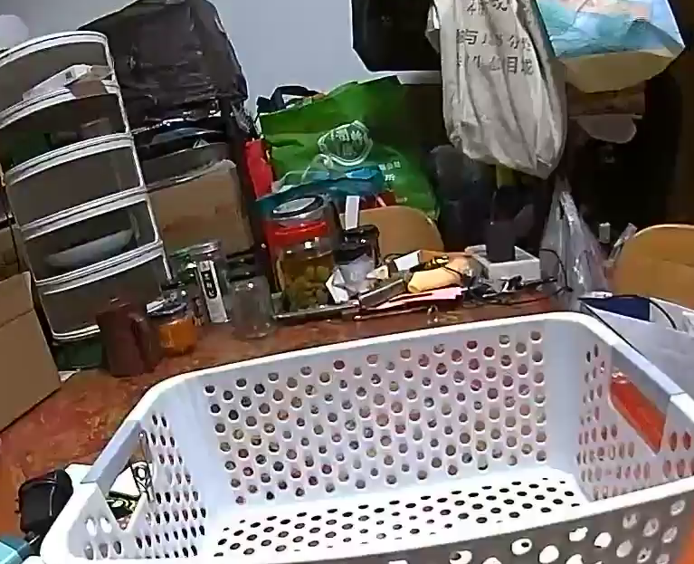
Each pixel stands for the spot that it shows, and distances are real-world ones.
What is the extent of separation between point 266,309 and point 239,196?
1.751 feet

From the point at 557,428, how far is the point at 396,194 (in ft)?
3.393

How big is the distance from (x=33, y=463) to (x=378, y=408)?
0.440 metres

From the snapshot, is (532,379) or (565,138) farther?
(565,138)

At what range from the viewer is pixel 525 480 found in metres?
0.367

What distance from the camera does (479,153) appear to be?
1.063 metres

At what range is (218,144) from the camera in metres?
1.305

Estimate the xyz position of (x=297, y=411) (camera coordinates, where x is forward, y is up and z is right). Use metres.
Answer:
(0.374, -0.089, -0.034)

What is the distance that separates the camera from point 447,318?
0.791m

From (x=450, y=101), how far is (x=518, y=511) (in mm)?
885

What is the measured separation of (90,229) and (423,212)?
2.623ft

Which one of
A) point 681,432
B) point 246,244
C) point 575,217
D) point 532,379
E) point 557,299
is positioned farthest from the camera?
point 246,244

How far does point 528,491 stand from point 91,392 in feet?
2.070

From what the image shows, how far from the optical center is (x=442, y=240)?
139.8cm

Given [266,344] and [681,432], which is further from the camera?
[266,344]

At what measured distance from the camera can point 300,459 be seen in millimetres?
382

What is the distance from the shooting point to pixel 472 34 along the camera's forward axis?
984 millimetres

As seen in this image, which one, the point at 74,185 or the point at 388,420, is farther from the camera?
the point at 74,185

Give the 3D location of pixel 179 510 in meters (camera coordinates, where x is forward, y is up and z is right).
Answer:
(0.333, -0.149, -0.111)

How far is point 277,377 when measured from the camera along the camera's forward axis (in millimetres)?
371

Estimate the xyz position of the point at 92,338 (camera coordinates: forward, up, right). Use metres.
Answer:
(0.883, -0.083, -0.435)

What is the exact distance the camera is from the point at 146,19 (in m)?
1.224

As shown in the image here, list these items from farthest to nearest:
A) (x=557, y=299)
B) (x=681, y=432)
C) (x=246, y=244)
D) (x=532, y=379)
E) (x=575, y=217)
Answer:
1. (x=246, y=244)
2. (x=575, y=217)
3. (x=557, y=299)
4. (x=532, y=379)
5. (x=681, y=432)
